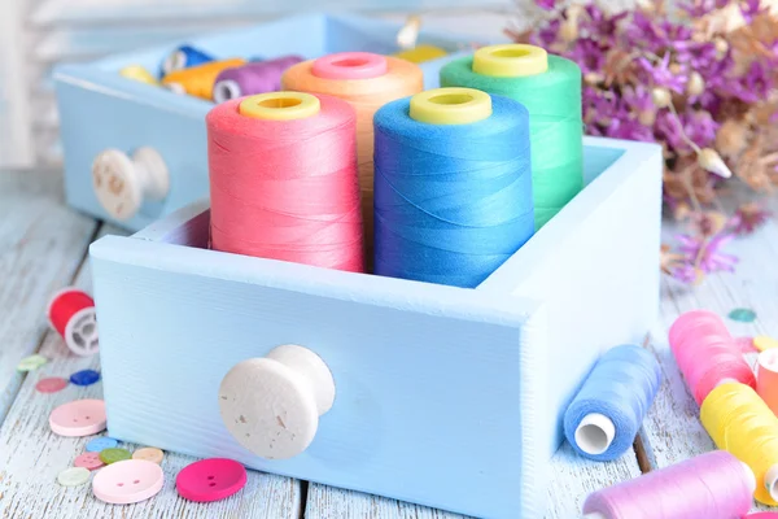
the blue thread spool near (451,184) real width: 63 mm
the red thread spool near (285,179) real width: 65 mm
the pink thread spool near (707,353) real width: 27 mm
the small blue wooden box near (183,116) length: 234 mm
